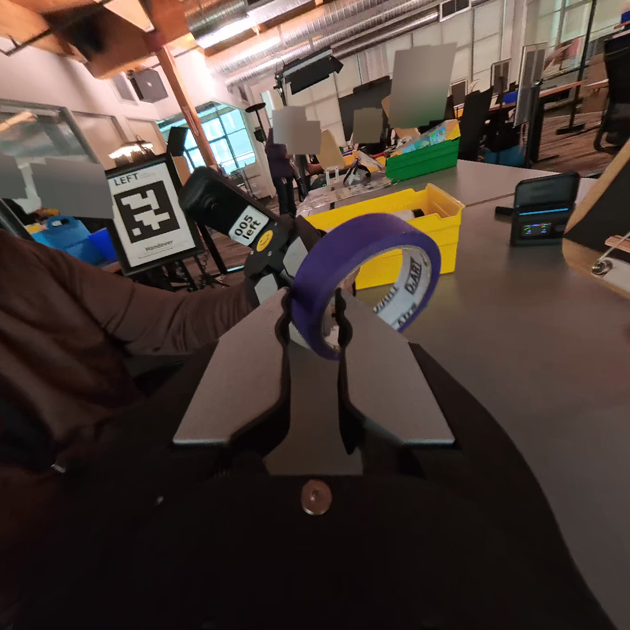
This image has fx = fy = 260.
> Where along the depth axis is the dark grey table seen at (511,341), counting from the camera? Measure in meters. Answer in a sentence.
The camera is separated from the dark grey table seen at (511,341) by 0.279 meters.
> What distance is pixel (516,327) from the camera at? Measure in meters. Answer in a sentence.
Seen from the camera, pixel (516,327) lies at a depth of 0.293 meters.
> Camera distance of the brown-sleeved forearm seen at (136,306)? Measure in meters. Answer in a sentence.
The depth of the brown-sleeved forearm seen at (136,306) is 0.431 meters.
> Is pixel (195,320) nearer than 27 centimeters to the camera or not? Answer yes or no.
no
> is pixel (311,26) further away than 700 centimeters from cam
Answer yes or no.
no
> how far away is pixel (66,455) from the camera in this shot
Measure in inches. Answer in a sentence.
Measured from the camera, pixel (66,455) is 12.6 inches away.
